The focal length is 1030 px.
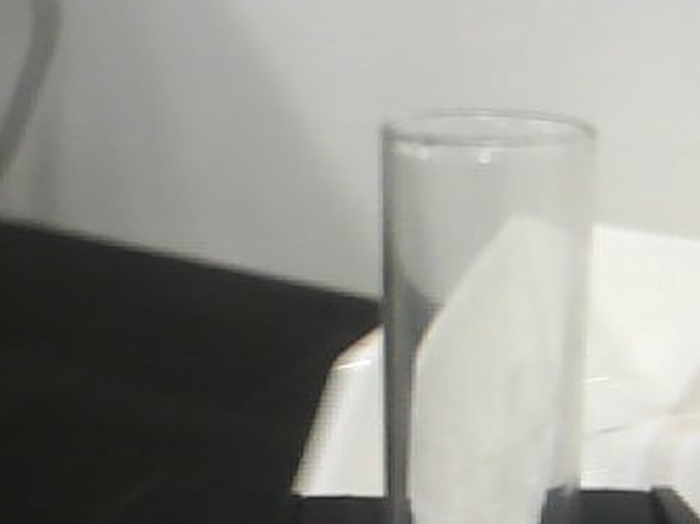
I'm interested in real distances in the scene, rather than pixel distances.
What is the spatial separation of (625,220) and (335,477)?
274 mm

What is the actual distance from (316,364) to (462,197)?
638mm

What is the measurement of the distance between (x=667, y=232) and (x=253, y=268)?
36.1cm

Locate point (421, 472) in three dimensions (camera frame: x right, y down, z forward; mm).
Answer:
(7, 21, 100)

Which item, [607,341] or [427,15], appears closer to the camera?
[607,341]

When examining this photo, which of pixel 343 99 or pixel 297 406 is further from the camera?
pixel 343 99

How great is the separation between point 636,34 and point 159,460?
0.382m

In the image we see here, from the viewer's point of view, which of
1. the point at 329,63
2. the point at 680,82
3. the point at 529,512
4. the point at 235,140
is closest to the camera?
the point at 529,512

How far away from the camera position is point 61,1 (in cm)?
86.8

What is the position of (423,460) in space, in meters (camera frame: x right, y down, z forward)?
(0.007, 0.019, 0.101)

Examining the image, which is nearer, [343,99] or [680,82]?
[680,82]

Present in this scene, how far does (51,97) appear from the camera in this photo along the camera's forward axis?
0.919 meters

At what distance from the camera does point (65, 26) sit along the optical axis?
0.876 m

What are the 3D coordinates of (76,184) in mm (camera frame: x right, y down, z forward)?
(-237, -67, 944)

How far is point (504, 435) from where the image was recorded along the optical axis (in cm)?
10.0

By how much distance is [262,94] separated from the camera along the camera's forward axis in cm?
77.9

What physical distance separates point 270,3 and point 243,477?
334mm

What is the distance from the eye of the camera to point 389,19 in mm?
689

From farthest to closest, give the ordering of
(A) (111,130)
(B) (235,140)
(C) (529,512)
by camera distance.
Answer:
1. (A) (111,130)
2. (B) (235,140)
3. (C) (529,512)

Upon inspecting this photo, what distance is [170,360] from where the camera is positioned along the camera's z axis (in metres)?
0.765

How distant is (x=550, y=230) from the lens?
0.339 feet

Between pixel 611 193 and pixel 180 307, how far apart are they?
0.370 metres

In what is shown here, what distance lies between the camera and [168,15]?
2.642 feet
